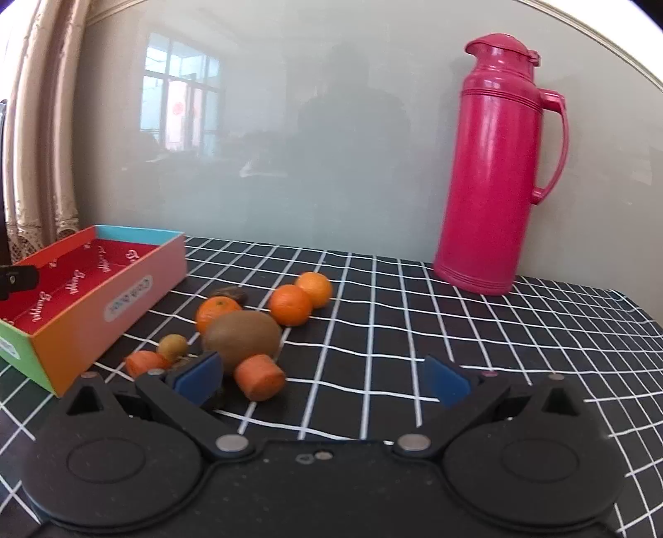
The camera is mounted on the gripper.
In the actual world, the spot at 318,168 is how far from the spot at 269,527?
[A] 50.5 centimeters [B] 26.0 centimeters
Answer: [A]
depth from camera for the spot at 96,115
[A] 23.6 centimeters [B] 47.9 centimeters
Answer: [B]
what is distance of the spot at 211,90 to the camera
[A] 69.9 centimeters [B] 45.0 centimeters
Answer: [B]
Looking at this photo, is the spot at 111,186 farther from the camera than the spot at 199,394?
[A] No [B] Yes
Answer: [B]
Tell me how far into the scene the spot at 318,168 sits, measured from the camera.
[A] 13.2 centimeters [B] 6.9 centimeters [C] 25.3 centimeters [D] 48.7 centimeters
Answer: [D]
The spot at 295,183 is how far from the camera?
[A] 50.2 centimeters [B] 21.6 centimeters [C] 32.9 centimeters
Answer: [A]
